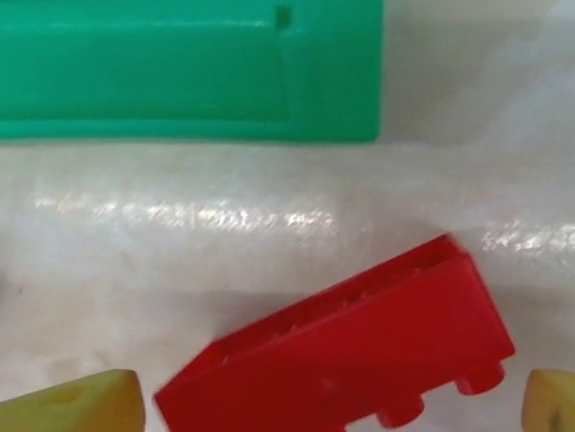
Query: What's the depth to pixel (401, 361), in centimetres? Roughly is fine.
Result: approx. 10 centimetres
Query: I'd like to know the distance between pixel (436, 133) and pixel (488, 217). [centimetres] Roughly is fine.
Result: approx. 2 centimetres
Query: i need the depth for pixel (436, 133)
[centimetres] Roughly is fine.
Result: approx. 11 centimetres
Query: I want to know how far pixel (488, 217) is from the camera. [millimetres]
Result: approx. 113 millimetres
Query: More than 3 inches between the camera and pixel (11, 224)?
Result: yep
